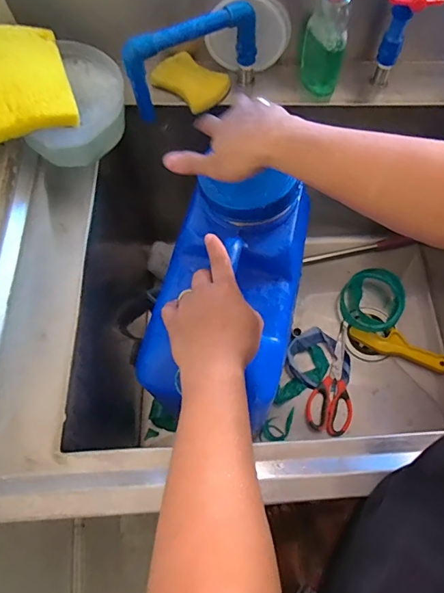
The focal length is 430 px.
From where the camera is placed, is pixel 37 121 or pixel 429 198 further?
pixel 37 121

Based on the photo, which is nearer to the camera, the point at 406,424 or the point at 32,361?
the point at 32,361

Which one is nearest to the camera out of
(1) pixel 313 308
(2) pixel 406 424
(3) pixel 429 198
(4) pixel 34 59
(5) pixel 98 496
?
(3) pixel 429 198

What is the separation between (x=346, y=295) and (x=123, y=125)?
1.783 ft

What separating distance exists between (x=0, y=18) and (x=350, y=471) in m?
0.69

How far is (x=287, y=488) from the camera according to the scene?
1.324 feet

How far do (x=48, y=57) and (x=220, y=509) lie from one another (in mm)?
510

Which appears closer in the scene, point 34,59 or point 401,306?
point 34,59

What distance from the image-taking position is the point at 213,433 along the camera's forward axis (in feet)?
1.06

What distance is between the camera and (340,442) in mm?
434

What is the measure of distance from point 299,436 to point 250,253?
40.5 centimetres

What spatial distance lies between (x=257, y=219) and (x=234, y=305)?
140 mm

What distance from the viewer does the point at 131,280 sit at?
904 mm

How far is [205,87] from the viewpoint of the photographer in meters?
0.60

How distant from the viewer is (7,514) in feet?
1.31

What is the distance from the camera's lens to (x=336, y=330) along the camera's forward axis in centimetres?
88.0

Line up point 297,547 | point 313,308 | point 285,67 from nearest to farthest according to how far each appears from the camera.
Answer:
point 285,67 < point 313,308 < point 297,547

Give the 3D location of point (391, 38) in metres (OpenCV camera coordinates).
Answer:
(0.229, -0.346, 0.549)

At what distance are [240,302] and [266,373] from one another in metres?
0.11

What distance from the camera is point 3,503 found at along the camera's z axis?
0.41m

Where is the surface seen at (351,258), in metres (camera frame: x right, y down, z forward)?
(0.288, -0.083, 0.928)

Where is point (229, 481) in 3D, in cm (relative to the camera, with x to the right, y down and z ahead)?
(0.7, 12.6, 30.2)

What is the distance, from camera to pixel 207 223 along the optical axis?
0.54 metres
